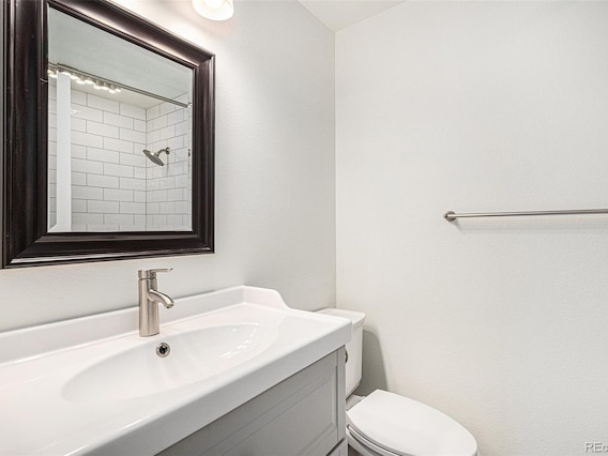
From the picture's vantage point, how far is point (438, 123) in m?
1.53

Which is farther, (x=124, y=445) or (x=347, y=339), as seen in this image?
(x=347, y=339)

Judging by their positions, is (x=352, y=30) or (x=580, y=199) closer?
(x=580, y=199)

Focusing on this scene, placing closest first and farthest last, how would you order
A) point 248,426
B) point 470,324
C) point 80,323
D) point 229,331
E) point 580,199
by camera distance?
point 248,426, point 80,323, point 229,331, point 580,199, point 470,324

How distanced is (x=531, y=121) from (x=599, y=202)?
1.30 feet

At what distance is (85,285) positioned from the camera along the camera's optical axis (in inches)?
34.3

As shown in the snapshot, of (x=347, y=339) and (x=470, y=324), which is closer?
(x=347, y=339)

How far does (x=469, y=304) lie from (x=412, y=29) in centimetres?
134

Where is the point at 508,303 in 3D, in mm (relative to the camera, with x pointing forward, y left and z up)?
(1361, -856, -315)

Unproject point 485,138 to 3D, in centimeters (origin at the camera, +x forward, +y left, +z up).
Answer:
(142, -79, 39)

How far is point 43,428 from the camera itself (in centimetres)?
48

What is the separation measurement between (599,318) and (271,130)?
4.77ft

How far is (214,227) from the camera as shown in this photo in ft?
3.86

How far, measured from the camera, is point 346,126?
182 centimetres

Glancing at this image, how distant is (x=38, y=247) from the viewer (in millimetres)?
780

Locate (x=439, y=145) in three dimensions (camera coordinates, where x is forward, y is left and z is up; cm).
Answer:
(153, -63, 39)

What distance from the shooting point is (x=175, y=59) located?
1074 millimetres

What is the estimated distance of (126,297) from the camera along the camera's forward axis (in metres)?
0.95

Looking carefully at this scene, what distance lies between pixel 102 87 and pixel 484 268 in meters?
1.53

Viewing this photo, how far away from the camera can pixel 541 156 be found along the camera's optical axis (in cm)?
129

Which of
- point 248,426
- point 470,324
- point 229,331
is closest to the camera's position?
point 248,426

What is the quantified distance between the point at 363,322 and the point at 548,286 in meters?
0.80

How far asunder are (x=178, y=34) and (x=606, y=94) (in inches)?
59.7
